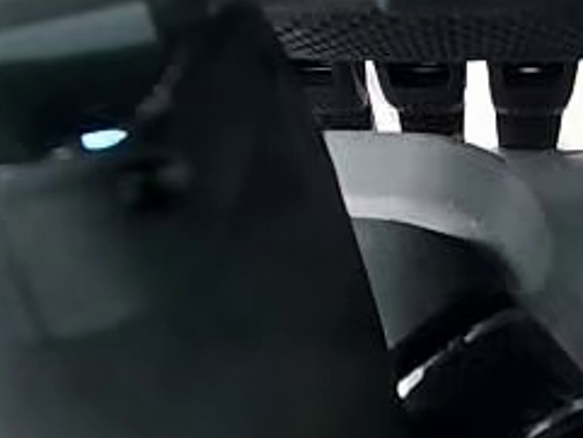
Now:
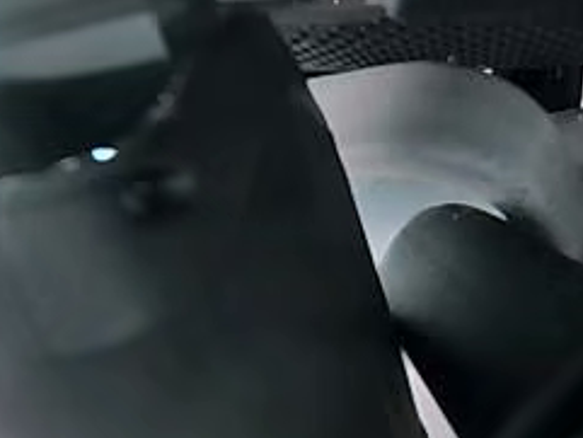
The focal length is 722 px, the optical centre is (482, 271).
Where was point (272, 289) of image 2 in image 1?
on the gripper
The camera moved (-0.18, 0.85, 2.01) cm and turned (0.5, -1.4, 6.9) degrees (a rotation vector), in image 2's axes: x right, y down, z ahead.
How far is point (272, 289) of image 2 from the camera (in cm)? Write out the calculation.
In image 1: it moves with the camera, so can't triangulate
Depth ≈ 5.3 cm
